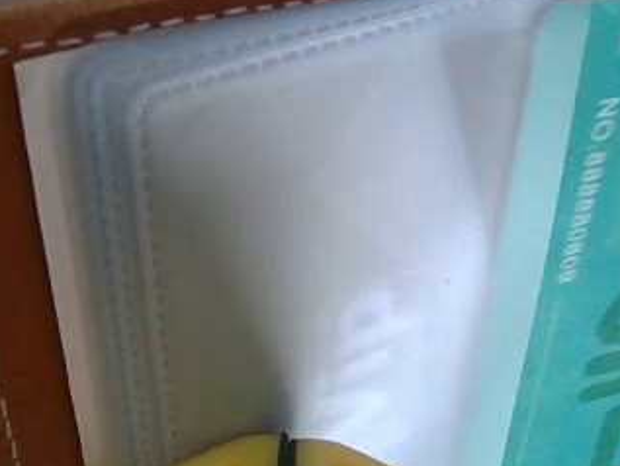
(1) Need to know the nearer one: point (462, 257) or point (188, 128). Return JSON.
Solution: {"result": "point (188, 128)"}
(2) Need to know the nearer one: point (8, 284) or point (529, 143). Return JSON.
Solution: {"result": "point (8, 284)"}
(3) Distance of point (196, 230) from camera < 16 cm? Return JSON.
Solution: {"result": true}
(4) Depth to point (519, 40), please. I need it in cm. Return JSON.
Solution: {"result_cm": 8.3}
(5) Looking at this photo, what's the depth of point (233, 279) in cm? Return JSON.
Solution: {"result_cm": 7.8}
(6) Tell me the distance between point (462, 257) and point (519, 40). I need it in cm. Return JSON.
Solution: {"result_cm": 2.7}
